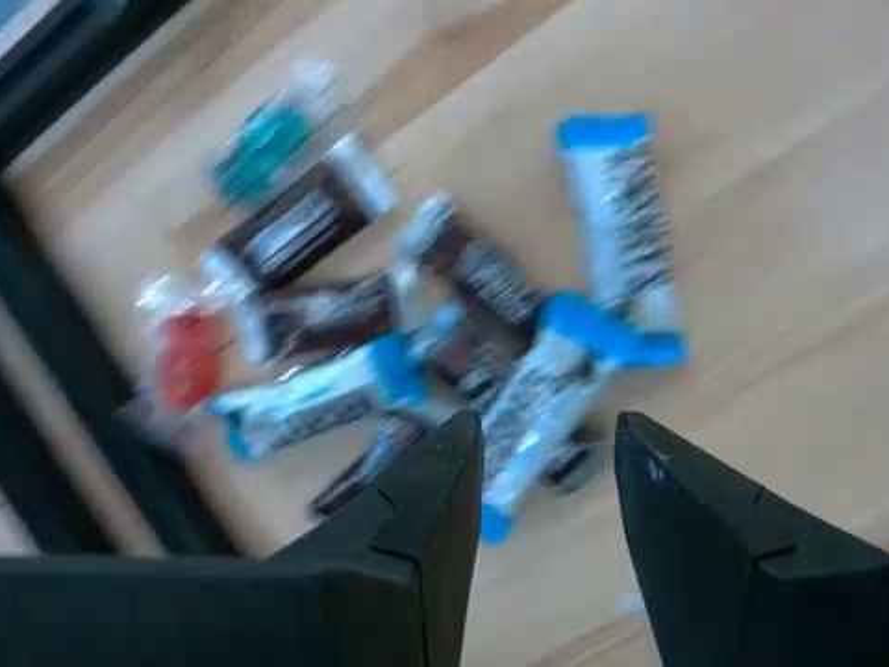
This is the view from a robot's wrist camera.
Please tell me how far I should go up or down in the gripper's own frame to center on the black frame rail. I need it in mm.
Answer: 91 millimeters up
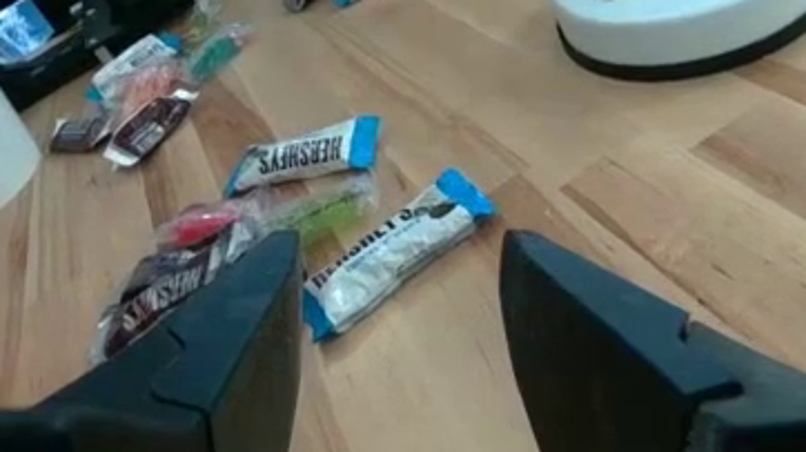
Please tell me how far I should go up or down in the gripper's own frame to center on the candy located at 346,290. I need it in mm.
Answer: 104 millimeters down
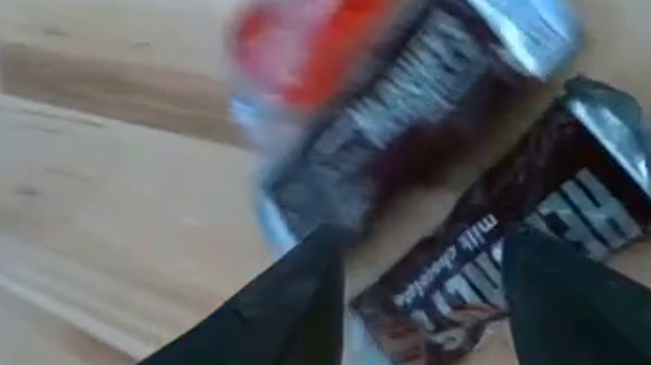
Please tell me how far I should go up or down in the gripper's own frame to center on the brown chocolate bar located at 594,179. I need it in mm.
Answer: 13 millimeters up
